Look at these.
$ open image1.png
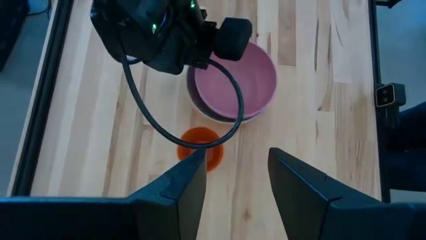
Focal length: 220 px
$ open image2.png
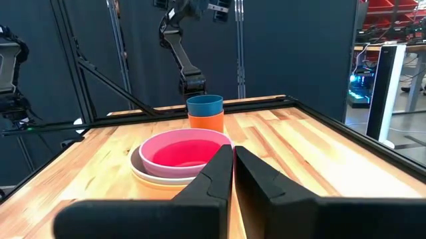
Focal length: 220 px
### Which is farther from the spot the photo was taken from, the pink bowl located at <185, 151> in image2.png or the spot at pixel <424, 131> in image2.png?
Looks like the spot at pixel <424, 131> in image2.png.

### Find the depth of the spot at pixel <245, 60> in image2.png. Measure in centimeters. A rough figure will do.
Maybe 126 centimeters.

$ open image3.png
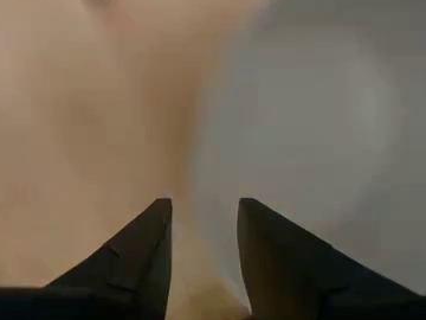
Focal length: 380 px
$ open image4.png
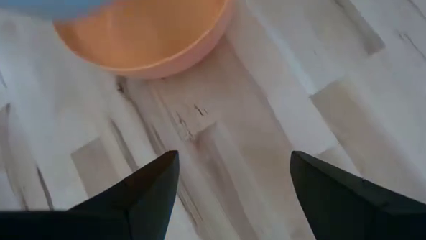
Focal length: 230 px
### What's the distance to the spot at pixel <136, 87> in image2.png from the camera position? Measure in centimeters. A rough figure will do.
Approximately 132 centimeters.

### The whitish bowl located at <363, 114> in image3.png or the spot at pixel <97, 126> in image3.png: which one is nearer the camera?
The spot at pixel <97, 126> in image3.png is closer.

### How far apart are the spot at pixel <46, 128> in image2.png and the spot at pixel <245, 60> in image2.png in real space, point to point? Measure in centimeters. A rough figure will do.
100 centimeters or so.

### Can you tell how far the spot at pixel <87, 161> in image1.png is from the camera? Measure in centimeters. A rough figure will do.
44 centimeters, roughly.

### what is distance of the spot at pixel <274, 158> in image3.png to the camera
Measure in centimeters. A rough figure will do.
Looks like 23 centimeters.

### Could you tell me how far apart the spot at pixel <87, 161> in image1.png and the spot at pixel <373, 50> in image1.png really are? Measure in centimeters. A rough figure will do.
Roughly 71 centimeters in a straight line.

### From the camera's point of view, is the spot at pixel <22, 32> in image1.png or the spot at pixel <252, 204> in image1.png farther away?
The spot at pixel <22, 32> in image1.png is the farther one.

